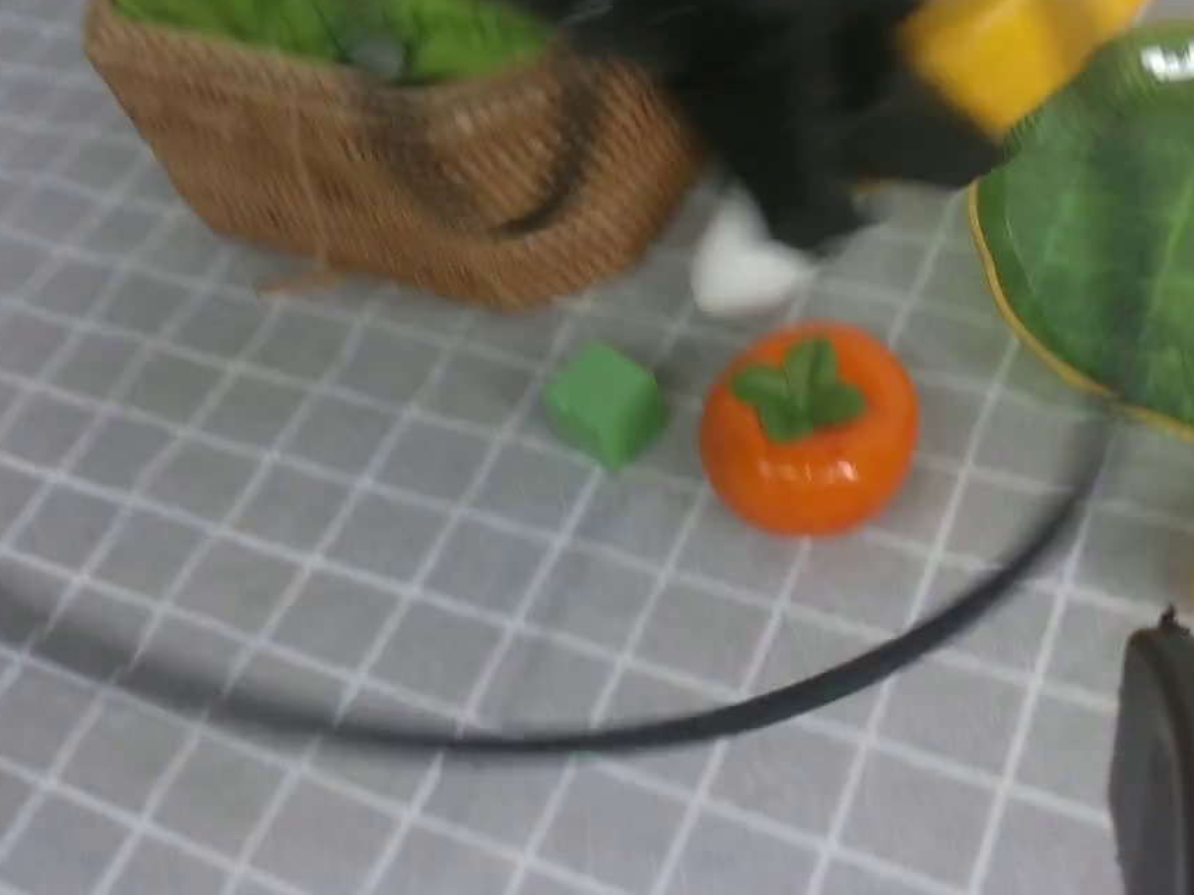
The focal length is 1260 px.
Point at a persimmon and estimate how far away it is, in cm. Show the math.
Pixel: (809, 413)
Opposite edges: (699, 429), (918, 429)
Apparent span = 918 - 699 = 219 px
True span ~ 8.2 cm
Distance = focal length * true span / apparent span = 1260 * 8.2 / 219 = 47.2 cm
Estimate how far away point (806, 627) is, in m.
0.471
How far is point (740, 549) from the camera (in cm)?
49.5
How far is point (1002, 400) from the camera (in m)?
0.515
